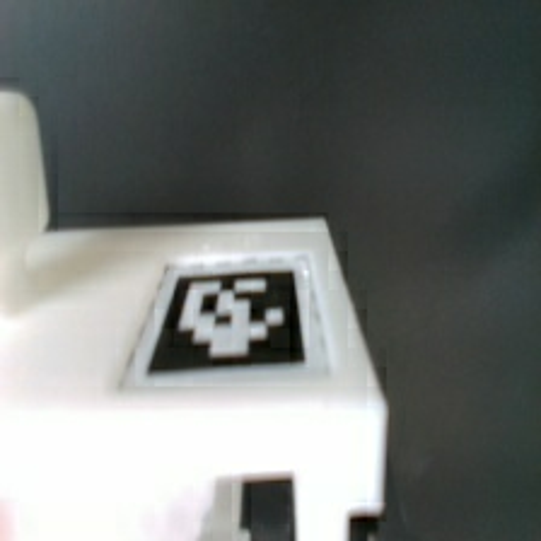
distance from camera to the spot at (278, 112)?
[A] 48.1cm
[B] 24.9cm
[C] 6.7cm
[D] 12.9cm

D

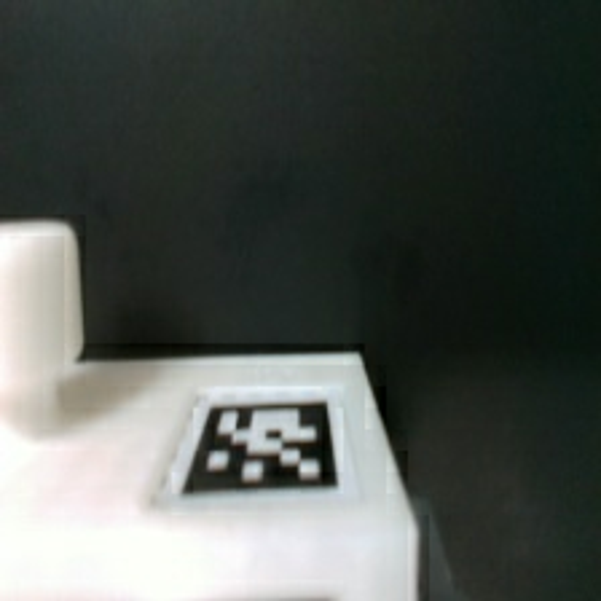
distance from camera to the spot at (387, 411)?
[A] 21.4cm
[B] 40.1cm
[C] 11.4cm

C

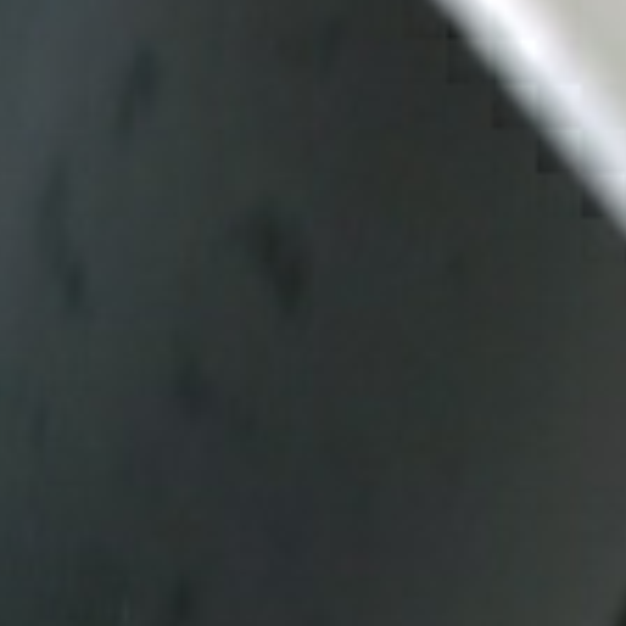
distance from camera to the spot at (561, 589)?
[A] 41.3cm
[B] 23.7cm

B

